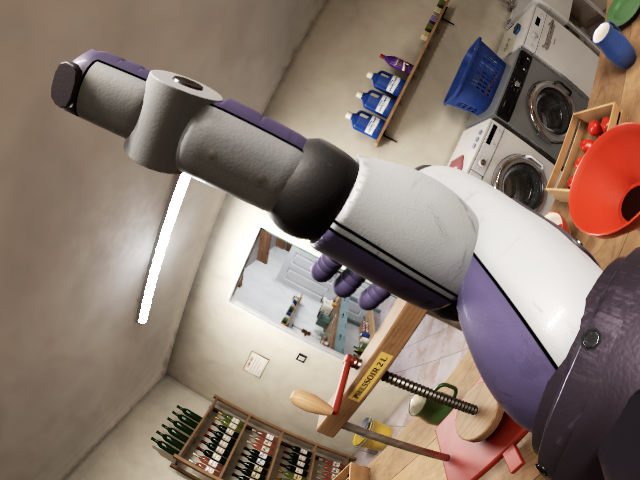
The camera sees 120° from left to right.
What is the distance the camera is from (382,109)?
2069 mm

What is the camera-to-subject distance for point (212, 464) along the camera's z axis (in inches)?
82.86

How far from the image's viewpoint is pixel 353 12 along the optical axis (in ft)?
6.953

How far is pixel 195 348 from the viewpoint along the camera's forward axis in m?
2.888

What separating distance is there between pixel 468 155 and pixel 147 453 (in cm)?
359.4

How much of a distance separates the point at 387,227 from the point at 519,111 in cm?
219.5

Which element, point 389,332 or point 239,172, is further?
point 389,332

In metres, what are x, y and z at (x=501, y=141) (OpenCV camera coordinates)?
(1.185, -0.643, 1.681)

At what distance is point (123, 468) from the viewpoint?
170.7cm

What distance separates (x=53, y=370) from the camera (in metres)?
1.082

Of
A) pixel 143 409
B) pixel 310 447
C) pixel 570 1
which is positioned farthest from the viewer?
pixel 310 447

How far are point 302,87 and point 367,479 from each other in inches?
102.41

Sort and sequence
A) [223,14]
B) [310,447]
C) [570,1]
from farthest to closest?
[310,447]
[570,1]
[223,14]

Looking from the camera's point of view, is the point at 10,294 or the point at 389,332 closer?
the point at 389,332

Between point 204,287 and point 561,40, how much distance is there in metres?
3.717

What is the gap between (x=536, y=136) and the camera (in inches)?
63.64

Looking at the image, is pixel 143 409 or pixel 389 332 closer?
pixel 389 332

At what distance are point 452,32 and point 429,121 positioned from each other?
2.949 feet

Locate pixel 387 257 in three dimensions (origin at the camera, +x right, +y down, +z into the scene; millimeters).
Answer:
(15, 4, 67)

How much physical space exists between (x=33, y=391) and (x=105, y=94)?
1857 mm

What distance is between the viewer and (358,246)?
0.219ft

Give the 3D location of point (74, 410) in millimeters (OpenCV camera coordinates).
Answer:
(-1643, 1141, 1346)

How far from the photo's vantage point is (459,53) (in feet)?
6.811
